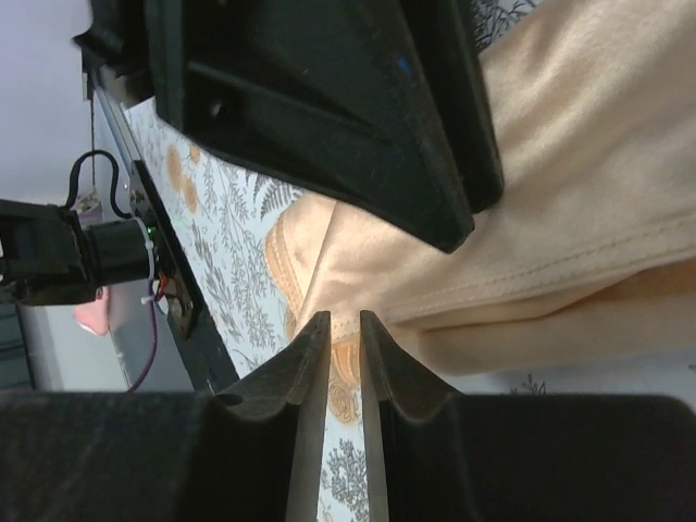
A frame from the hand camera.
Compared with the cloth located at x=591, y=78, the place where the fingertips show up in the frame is lower.
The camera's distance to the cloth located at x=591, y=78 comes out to 0.10 m.
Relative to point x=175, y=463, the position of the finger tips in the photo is higher.
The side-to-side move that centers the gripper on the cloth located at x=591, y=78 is 0.06 m right.
